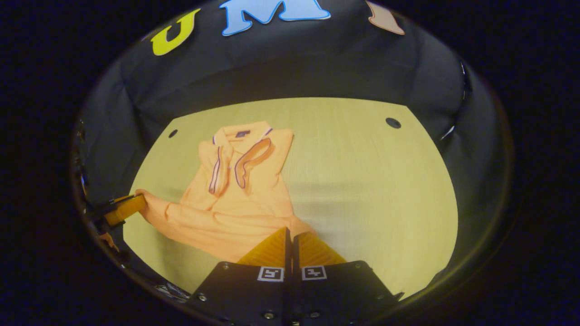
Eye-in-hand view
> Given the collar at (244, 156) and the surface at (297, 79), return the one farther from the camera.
surface at (297, 79)
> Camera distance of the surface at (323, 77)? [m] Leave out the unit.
0.410
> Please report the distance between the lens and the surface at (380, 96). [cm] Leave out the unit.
42.1
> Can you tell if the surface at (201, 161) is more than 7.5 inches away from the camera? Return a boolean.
true
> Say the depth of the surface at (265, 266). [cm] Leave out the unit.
7.4
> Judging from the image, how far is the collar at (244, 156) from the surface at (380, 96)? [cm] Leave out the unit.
54.2
